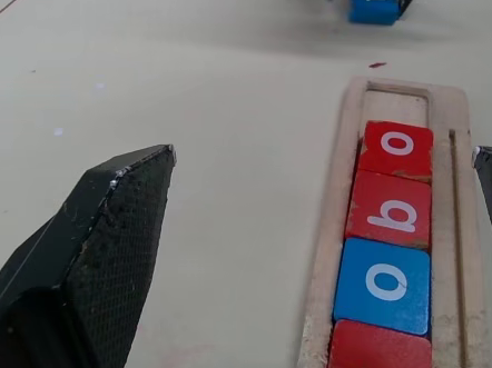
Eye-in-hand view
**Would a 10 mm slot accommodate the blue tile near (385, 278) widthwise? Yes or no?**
No.

